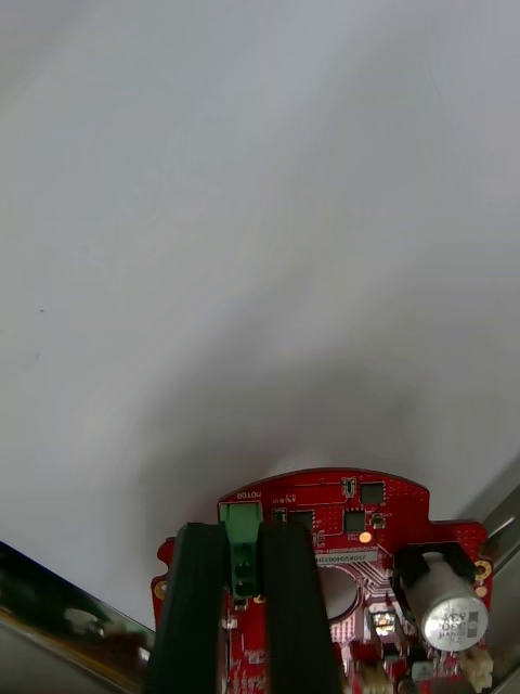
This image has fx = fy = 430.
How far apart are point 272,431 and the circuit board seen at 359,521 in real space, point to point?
approx. 3.3 centimetres

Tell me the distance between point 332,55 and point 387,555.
approx. 13.1 centimetres

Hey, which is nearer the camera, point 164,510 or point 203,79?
point 203,79

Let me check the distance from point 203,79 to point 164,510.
approx. 11.5 centimetres

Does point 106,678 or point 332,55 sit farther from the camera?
point 106,678

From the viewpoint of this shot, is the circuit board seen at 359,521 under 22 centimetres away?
yes

